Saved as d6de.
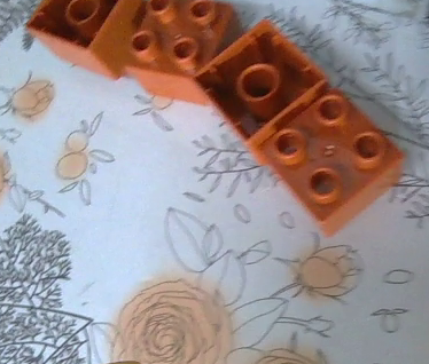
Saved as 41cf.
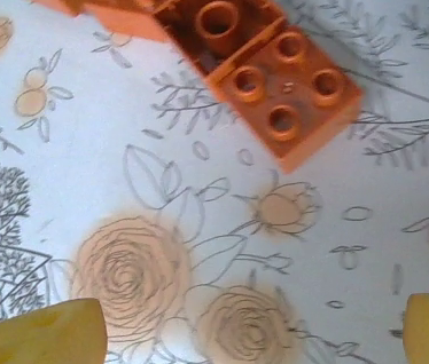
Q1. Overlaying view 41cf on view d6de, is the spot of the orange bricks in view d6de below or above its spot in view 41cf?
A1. below

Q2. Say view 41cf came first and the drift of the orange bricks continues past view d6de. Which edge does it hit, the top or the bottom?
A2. the bottom

